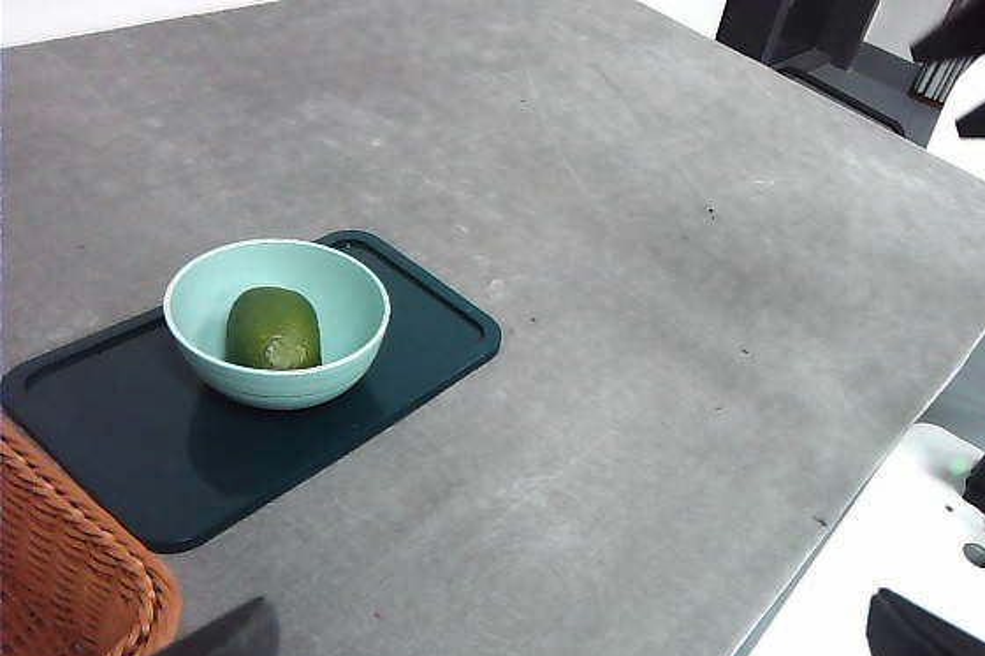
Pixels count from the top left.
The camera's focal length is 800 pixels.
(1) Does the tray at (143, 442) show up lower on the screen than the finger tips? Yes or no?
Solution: no
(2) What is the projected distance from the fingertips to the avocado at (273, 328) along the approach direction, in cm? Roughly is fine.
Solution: around 35 centimeters
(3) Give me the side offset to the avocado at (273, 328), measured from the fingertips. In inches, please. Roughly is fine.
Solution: left: 7 inches
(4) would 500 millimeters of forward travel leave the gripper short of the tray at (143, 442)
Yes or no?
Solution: no
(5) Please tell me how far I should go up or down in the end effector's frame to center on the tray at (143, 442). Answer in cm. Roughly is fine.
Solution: down: 9 centimeters
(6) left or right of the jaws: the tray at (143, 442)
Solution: left
